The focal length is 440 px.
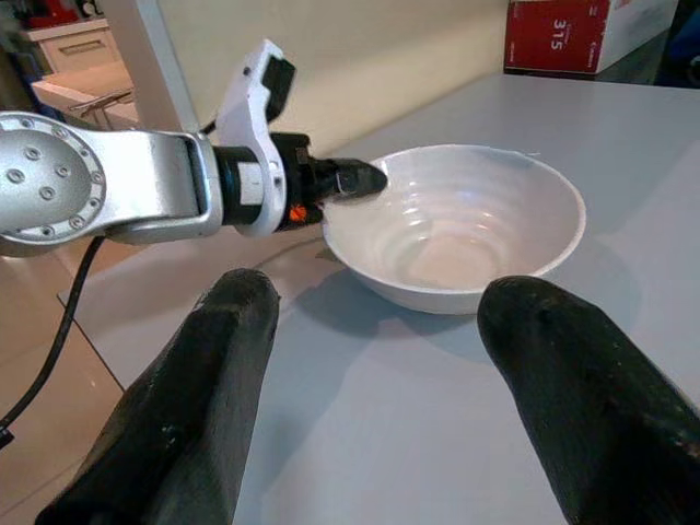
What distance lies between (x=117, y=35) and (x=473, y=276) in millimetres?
393

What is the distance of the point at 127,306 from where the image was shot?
1.106ft

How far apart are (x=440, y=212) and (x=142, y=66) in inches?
12.00

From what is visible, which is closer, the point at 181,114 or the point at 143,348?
the point at 143,348

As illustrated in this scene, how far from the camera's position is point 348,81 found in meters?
0.547

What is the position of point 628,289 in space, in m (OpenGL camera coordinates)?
(0.174, -0.021, -0.277)

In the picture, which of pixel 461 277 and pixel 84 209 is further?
pixel 461 277

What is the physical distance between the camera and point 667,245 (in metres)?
0.306

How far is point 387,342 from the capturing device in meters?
0.269

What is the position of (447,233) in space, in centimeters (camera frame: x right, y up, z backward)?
(7.6, 1.7, -34.4)

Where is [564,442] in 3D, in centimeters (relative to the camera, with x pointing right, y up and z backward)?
(3.5, -3.0, -7.2)

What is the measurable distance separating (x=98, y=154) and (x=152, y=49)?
230 mm

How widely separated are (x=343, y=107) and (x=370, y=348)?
0.376 metres

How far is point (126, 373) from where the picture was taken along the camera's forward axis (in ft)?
0.897

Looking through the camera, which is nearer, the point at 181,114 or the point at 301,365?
the point at 301,365

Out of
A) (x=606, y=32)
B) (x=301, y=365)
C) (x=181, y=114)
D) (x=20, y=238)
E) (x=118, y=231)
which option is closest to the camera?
(x=20, y=238)

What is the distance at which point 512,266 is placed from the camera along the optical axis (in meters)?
0.302

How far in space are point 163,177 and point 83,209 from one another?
0.133 feet

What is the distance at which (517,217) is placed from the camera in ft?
1.057

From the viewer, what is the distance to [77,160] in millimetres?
195

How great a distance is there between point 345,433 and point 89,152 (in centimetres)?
18.0

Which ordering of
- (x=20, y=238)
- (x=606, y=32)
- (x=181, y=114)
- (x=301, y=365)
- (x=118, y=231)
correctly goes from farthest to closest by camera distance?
(x=606, y=32) > (x=181, y=114) > (x=301, y=365) > (x=118, y=231) > (x=20, y=238)

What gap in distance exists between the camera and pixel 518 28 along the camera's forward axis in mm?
725
